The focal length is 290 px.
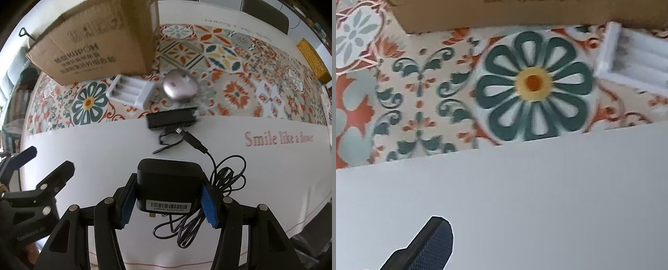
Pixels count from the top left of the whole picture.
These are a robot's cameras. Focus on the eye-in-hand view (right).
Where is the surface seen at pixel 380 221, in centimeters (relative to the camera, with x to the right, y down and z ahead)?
(-9.6, 6.3, 19.8)

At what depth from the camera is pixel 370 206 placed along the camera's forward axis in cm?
20.3

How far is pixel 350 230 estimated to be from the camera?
20.0 cm

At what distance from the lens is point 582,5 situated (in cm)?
19.0

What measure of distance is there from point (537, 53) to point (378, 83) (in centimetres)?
14.1

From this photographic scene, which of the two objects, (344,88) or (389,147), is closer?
(389,147)

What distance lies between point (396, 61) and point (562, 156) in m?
0.166

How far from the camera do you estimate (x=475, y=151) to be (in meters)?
0.200

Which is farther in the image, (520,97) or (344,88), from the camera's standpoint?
(344,88)

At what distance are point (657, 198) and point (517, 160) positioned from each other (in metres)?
0.099

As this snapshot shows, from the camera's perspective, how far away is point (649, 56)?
192mm

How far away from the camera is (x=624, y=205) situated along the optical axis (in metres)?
0.171

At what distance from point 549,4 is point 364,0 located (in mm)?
224

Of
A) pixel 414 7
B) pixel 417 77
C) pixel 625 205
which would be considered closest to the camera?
pixel 625 205

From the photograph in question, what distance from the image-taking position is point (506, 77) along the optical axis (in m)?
0.212

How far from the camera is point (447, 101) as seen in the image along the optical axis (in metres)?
0.216

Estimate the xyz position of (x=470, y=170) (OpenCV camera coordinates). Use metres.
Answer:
(-0.022, 0.024, 0.197)
